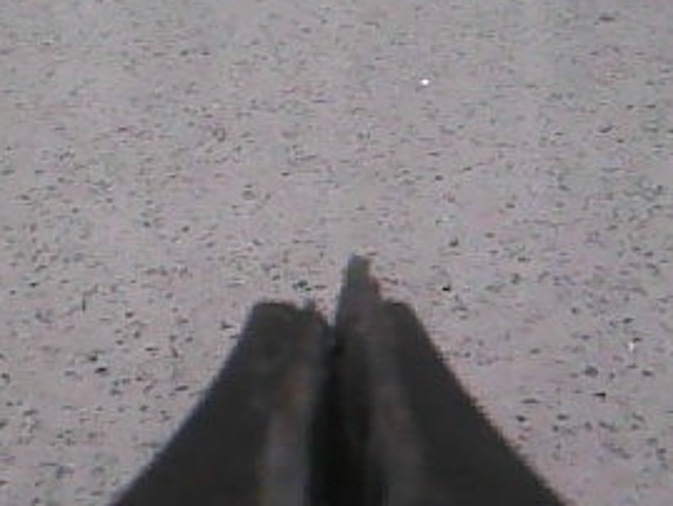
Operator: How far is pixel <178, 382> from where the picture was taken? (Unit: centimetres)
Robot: about 25.2 cm
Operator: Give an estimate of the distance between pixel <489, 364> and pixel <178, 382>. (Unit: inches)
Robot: about 2.5 in
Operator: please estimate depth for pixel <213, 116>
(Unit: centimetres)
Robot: about 35.6 cm
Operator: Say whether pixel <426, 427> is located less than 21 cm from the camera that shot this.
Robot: yes
